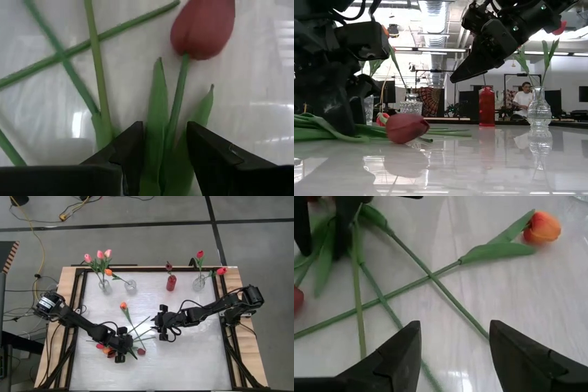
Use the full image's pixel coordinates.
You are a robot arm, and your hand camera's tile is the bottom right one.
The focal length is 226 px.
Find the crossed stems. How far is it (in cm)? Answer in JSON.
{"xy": [410, 285], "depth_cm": 24.0}
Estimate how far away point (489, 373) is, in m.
0.203
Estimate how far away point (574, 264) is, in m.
0.283
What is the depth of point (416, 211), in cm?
30.4
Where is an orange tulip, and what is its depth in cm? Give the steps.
Position in the image: (541, 228)
Edge pixels: (528, 222), (556, 238)
Size in pixels = √((556 − 528)² + (238 − 222)²) = 32 px
Actual size ≈ 4.0 cm
Distance from the camera = focal length × actual size / size in pixels = 226 × 4.0 / 32 = 28.2 cm
